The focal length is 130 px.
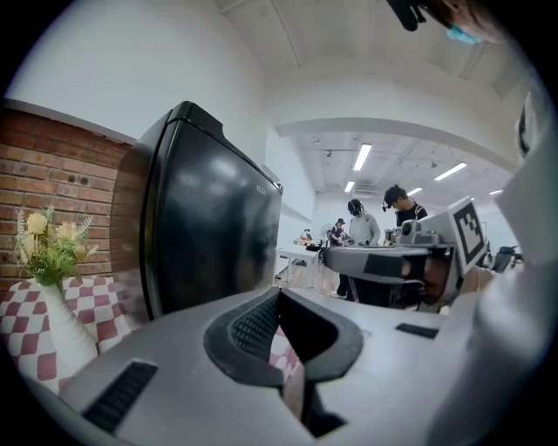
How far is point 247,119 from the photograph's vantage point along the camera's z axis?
1121 mm

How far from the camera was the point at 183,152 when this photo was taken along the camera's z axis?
0.395 feet

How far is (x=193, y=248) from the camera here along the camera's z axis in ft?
0.499

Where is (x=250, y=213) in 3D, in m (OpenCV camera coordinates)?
(-0.059, -0.016, 0.276)

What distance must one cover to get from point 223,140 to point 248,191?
109 mm

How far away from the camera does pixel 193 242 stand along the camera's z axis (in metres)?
0.151

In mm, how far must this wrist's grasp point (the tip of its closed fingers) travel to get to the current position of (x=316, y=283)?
2833

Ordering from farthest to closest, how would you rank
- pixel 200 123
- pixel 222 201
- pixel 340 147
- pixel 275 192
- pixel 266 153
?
pixel 340 147, pixel 266 153, pixel 275 192, pixel 222 201, pixel 200 123

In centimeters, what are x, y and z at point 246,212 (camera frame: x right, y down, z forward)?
(-6.4, -1.7, 26.0)

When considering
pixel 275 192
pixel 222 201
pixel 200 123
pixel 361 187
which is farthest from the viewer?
pixel 361 187

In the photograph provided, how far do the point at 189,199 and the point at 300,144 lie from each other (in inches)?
134.47

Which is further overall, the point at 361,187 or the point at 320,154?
the point at 361,187

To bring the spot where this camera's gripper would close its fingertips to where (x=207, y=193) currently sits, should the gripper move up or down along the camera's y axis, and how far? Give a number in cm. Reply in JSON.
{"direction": "up", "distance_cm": 9.1}

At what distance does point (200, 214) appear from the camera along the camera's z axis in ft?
0.517

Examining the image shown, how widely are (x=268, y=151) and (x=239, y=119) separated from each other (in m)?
0.413

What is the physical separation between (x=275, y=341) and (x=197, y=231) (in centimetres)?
40.3

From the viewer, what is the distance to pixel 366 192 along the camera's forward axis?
4.608m

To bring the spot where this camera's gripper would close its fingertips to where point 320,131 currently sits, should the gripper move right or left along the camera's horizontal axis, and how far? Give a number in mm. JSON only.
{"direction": "right", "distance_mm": 453}

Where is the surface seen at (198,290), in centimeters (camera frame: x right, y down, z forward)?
(-11.5, 10.0, 15.9)

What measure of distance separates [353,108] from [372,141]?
224.6cm

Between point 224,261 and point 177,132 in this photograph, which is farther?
point 224,261

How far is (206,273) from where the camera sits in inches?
6.84

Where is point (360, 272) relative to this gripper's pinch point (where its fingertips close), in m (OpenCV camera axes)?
(0.065, -0.008, -0.008)

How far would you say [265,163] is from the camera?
3.700 feet

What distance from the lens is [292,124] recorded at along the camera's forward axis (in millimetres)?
1196

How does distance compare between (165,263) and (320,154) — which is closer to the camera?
(165,263)

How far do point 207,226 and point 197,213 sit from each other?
24 mm
